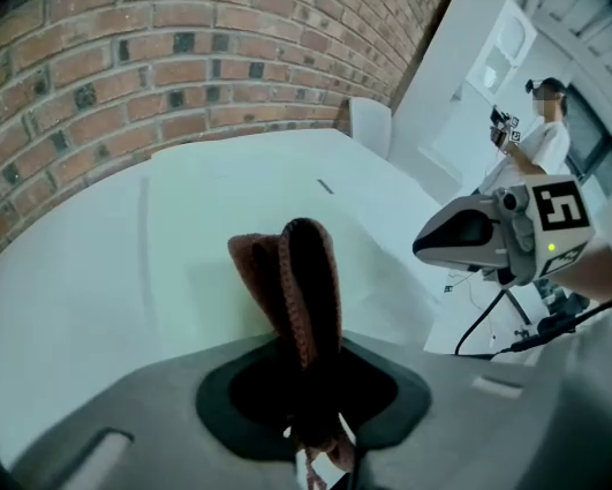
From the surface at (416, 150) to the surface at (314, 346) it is 122.2 cm.
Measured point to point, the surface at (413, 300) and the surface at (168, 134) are 58.3 cm apart.
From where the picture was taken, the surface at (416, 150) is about 88.4 cm away.
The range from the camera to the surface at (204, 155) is 23.1 cm.
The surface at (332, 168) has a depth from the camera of 42.2 cm.
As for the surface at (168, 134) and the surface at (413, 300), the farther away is the surface at (168, 134).
